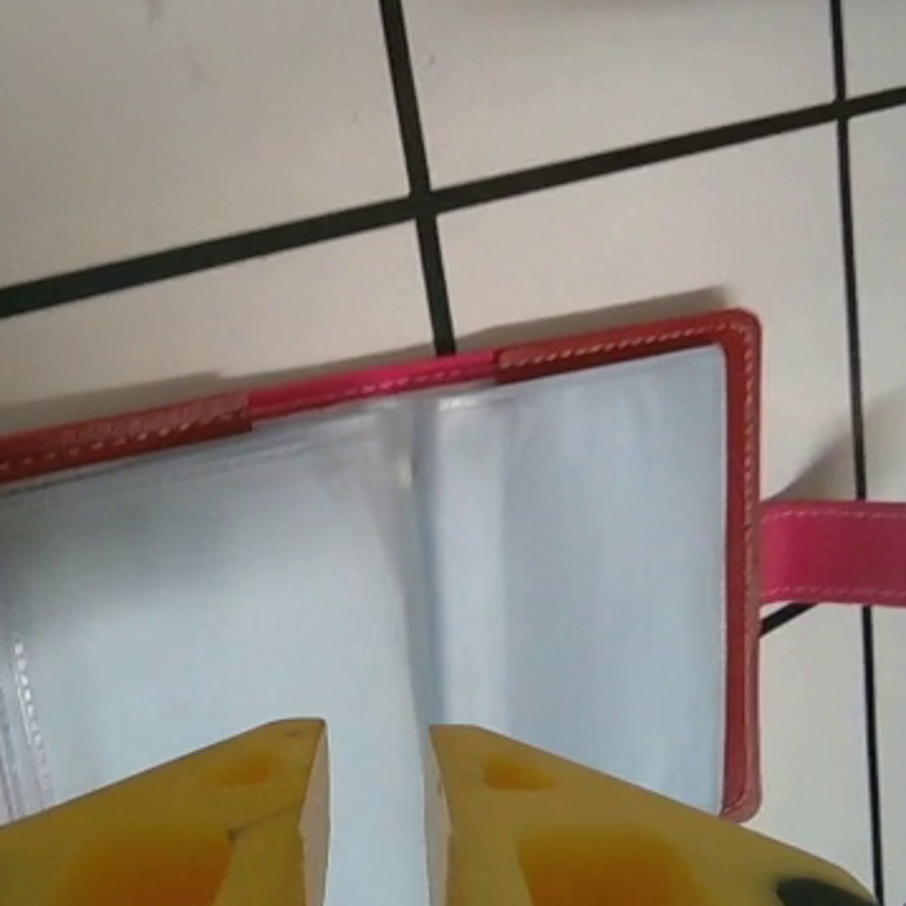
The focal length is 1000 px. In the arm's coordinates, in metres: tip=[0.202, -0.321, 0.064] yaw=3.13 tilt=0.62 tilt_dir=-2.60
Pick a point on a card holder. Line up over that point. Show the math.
Card holder: pixel (316, 556)
Spot straight below the gripper: (197, 622)
Offset right in the picture ≈ 0.018 m
Offset up in the picture ≈ 0.006 m
Picture right, in the arm's axes = (cos(yaw), sin(yaw)) = (cos(3.13), sin(3.13)) = (-1.000, 0.012)
Picture up, in the arm's axes = (-sin(yaw), cos(yaw)) = (-0.012, -1.000)
Move = offset right * picture right + offset up * picture up = 0.018 * (-1.000, 0.012) + 0.006 * (-0.012, -1.000) = (-0.018, -0.006) m
New position = tip + move = (0.202, -0.321) + (-0.018, -0.006) = (0.184, -0.327) m
Distance to move = sqrt((-0.018)^2 + (-0.006)^2) = 0.019 m
Lined up before the move (within 0.02 m)? 0.019 < 0.02, so yes
